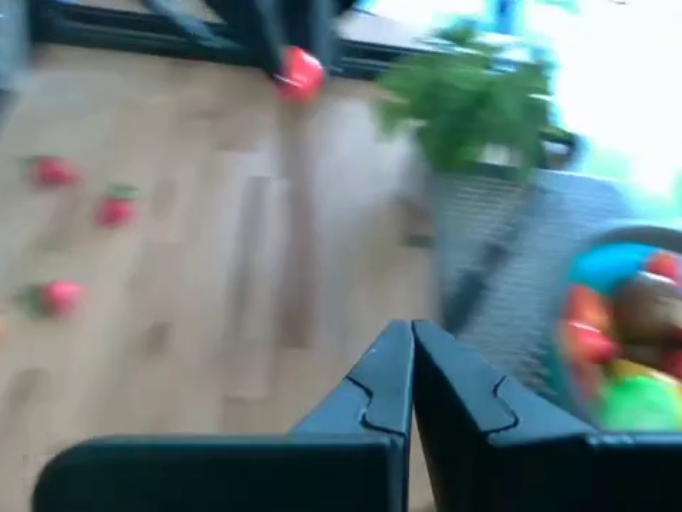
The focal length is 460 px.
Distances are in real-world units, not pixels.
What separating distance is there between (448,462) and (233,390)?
40.3 cm

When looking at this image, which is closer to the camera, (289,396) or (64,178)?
(289,396)

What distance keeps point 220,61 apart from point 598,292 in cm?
61.7

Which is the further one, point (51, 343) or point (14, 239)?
point (14, 239)

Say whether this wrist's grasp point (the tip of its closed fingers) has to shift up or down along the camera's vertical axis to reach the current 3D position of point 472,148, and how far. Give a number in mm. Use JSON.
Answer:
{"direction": "up", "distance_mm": 116}

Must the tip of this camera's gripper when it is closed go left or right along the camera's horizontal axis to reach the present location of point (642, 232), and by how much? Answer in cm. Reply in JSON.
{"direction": "right", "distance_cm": 20.9}

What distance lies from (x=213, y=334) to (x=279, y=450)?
462 millimetres

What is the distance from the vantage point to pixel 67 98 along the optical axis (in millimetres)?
628

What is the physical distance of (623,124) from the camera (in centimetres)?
207.8

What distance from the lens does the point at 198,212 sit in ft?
1.819

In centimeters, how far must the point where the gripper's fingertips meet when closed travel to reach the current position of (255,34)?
21.7

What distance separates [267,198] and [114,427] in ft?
0.966

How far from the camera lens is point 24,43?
2.155 feet

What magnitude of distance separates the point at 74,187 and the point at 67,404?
25.7 cm

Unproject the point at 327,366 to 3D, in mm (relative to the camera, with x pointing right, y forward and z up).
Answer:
(-13, 468, -111)

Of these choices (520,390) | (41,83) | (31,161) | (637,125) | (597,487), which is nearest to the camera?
(597,487)

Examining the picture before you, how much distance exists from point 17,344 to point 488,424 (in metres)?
0.510

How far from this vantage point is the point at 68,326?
46.5cm

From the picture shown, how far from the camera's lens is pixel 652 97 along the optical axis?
2230 millimetres

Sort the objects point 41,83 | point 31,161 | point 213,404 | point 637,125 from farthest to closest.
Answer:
point 637,125 > point 41,83 > point 31,161 > point 213,404

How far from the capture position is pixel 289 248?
541 mm

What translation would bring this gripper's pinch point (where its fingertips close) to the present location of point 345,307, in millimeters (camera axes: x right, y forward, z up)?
(-12, 397, -38)

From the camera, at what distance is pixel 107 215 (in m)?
0.534

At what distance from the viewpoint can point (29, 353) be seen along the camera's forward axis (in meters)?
0.447

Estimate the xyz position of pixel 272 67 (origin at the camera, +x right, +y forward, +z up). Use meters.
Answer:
(-0.038, 0.262, 0.106)

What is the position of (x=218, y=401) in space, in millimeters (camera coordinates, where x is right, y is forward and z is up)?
(-114, 440, -137)

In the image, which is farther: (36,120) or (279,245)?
(36,120)
